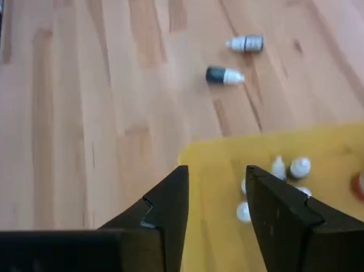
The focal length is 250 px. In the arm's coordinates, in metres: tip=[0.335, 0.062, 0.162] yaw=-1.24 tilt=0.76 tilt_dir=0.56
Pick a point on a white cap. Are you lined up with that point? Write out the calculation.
White cap: at (227, 75)
Going straight down, the gripper lands at: (240, 208)
Offset right in the picture: about -0.007 m
Offset up in the picture: about 0.162 m
Picture right, in the arm's axes = (cos(yaw), sin(yaw)) = (cos(-1.24), sin(-1.24)) = (0.325, -0.946)
Picture up, in the arm's axes = (-sin(yaw), cos(yaw)) = (0.946, 0.325)
Move = offset right * picture right + offset up * picture up = -0.007 * (0.325, -0.946) + 0.162 * (0.946, 0.325) = (0.151, 0.059) m
New position = tip + move = (0.335, 0.062) + (0.151, 0.059) = (0.486, 0.121) m
Length of the move = sqrt(0.151^2 + 0.059^2) = 0.162 m
Lined up (within 0.02 m)? 0.162 >= 0.02, so no
